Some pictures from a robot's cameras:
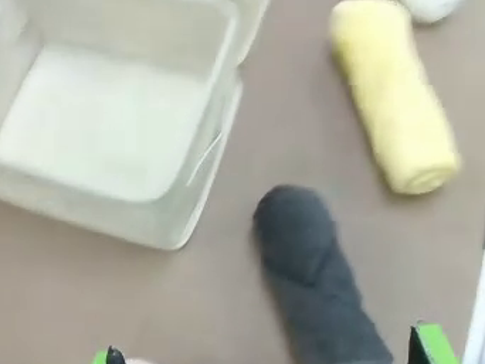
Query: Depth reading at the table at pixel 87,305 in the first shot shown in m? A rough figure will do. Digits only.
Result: 0.51
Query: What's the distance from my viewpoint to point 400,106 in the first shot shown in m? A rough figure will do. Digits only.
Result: 0.52
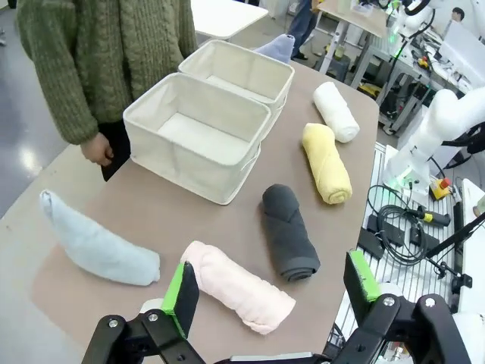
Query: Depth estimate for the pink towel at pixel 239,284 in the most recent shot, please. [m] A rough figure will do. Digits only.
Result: 0.45
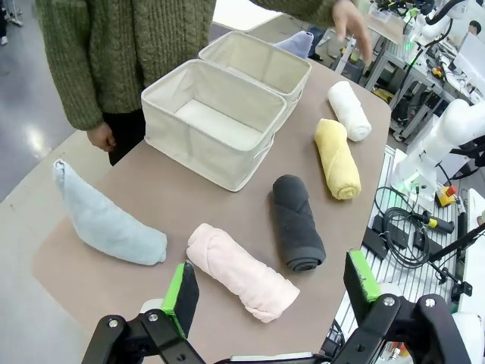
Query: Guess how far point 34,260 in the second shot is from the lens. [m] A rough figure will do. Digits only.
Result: 1.20
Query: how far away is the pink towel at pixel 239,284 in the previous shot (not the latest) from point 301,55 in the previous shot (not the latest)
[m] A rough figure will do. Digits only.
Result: 3.17
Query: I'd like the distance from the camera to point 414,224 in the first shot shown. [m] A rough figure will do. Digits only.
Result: 0.55
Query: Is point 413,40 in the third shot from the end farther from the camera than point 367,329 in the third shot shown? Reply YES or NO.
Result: YES
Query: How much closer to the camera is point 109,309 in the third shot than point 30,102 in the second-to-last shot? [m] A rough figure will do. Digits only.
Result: 1.44
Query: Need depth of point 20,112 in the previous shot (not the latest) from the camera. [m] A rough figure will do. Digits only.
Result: 1.79
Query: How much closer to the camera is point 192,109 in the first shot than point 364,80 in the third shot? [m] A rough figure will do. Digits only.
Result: 1.94
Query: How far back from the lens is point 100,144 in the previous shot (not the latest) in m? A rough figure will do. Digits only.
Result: 0.64
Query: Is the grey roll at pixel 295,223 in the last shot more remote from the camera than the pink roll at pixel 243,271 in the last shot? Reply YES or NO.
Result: YES
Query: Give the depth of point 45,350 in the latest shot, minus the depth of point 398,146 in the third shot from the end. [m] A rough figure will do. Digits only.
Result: 0.42
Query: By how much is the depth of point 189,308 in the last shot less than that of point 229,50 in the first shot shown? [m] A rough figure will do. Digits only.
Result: 0.34
